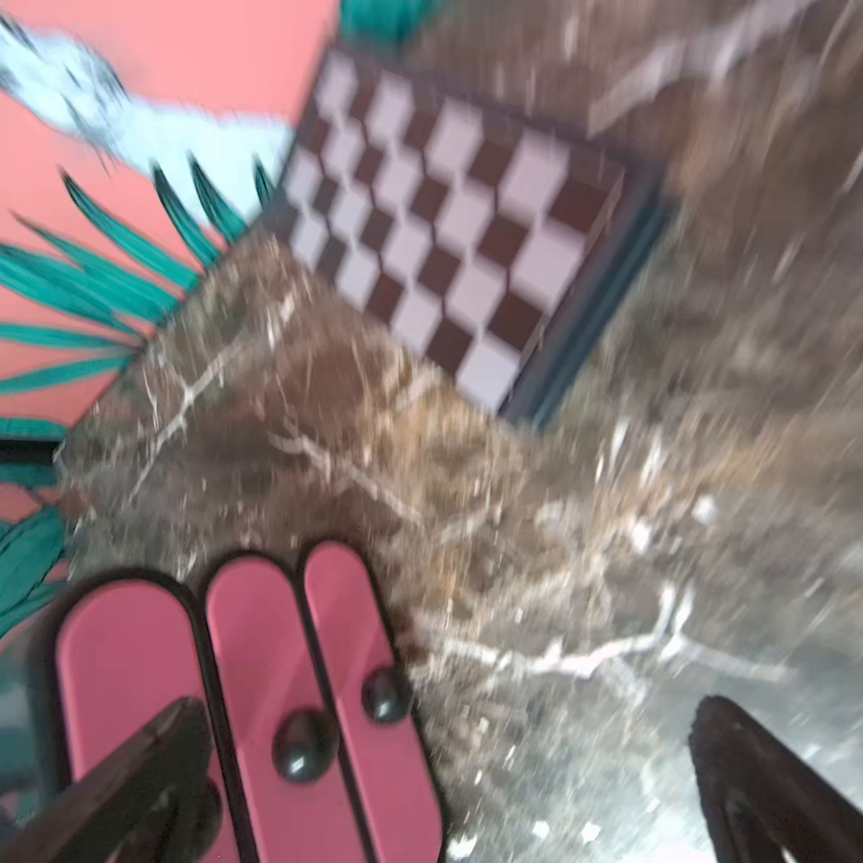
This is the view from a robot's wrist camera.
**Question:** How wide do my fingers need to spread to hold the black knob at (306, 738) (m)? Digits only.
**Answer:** 0.029

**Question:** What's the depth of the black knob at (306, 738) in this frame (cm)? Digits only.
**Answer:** 21.3

